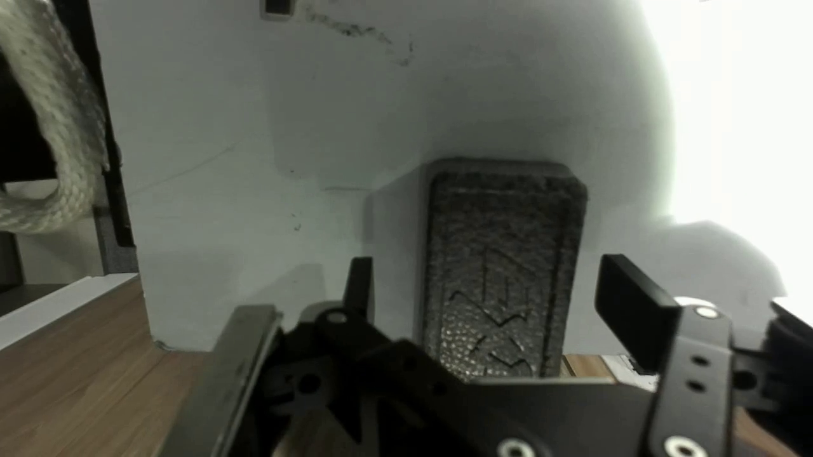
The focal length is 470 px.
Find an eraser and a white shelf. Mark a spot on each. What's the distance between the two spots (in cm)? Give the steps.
Eraser: pixel (502, 254), depth: about 16.2 cm
White shelf: pixel (203, 184), depth: about 18.5 cm
Gap across the image: about 11.7 cm
Depth gap = 18.5 - 16.2 = 2.3 cm
Straight-line distance = sqrt(gap across the image^2 + depth gap^2) = sqrt(11.7^2 + 2.3^2) = 11.9 cm
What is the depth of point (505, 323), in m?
0.169
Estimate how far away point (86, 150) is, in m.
0.210
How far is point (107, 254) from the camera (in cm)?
108.3
